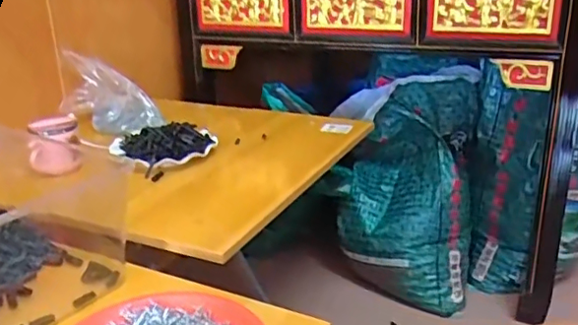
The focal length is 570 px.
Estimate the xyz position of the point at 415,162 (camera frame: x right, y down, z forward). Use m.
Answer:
(0.332, -0.001, 1.496)

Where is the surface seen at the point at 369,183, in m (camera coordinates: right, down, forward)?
(0.214, 0.056, 1.502)

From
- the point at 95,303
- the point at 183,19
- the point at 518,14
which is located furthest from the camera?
the point at 183,19

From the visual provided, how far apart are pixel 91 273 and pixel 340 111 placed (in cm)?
97.8

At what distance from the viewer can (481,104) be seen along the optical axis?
1.426 metres

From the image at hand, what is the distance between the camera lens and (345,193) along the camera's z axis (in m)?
1.450

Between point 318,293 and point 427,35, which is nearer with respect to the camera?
point 427,35

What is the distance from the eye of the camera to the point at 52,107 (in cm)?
117.2

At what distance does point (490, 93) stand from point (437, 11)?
1.104 feet

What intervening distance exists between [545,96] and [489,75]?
19.0cm

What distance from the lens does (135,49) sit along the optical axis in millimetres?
1474

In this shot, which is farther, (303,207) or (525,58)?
(303,207)

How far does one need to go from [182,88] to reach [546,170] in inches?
37.32

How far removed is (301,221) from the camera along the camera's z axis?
1512 millimetres

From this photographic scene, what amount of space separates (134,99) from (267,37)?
36.6 cm

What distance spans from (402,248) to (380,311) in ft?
0.606

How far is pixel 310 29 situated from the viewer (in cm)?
130.5

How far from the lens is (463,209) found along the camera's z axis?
1.445 metres

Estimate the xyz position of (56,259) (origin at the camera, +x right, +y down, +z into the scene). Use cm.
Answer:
(-28.3, 11.8, 69.2)

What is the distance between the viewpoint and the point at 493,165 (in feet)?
4.672

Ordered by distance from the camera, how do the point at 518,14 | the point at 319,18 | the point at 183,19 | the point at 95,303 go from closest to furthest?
1. the point at 95,303
2. the point at 518,14
3. the point at 319,18
4. the point at 183,19

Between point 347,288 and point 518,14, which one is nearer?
point 518,14

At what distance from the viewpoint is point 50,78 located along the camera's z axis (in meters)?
1.142
